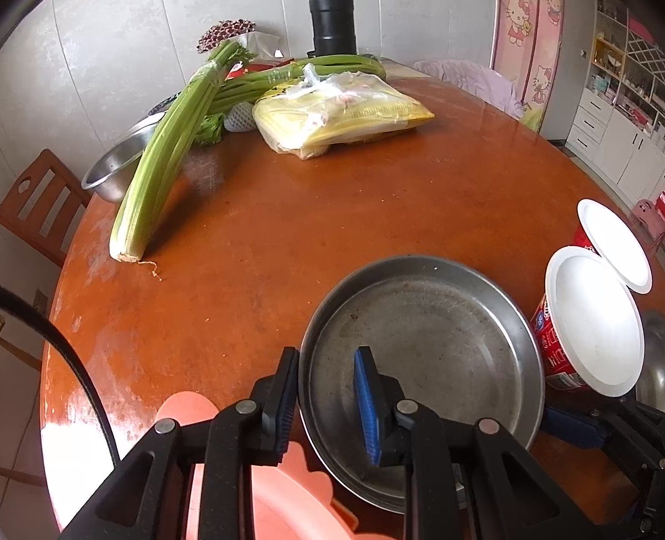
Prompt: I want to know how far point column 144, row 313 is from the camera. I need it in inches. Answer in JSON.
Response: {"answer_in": 7.6}

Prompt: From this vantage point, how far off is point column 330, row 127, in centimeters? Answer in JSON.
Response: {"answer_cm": 26.1}

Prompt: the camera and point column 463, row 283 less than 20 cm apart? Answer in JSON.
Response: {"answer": true}

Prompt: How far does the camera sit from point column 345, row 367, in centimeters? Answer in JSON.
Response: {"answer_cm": 13.3}

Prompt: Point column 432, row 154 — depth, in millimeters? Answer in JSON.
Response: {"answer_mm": 299}

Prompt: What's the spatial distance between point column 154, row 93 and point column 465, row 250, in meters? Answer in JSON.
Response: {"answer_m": 1.064}

